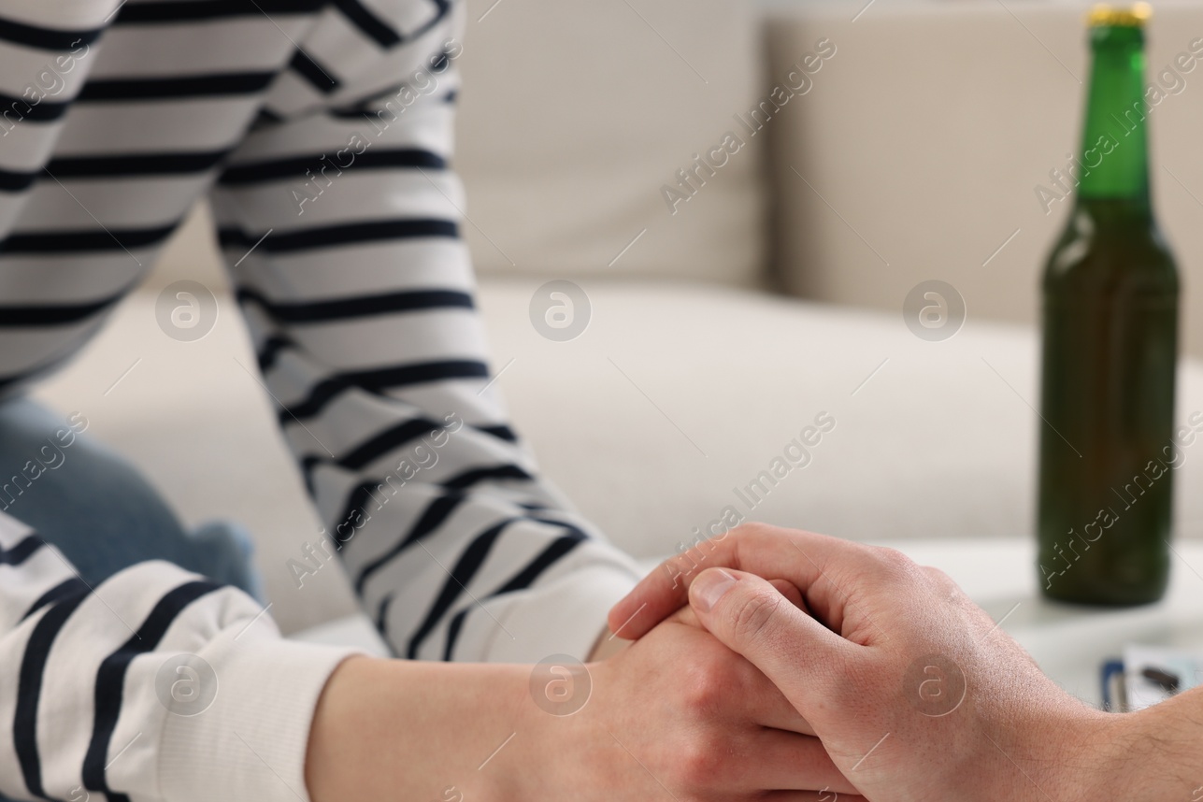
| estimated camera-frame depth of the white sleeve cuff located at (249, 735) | 31.1 in. |
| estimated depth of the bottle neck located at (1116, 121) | 39.2 in. |
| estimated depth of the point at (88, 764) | 31.1 in. |
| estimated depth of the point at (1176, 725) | 27.4 in. |
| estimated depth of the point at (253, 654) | 31.9 in. |
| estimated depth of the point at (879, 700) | 27.9 in. |
